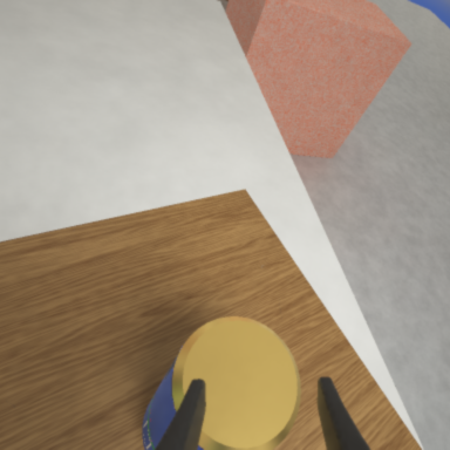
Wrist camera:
how do i move the hand so it points straight at the spot at [26, 164], left/right and up/down
Move 0.223 metres left and 0.073 metres up to align with the spot at [26, 164].
does the gripper need to shift right to line up with the can at [234, 387]
No
Robot, is the spot at [68, 393] under 0.14 metres from your finger tips?
No
how far ahead along the gripper direction is the can at [234, 387]
About 0.056 metres.
distance left right from fingers to the spot at [327, 368]?
For the spot at [327, 368]: 0.061 metres right.
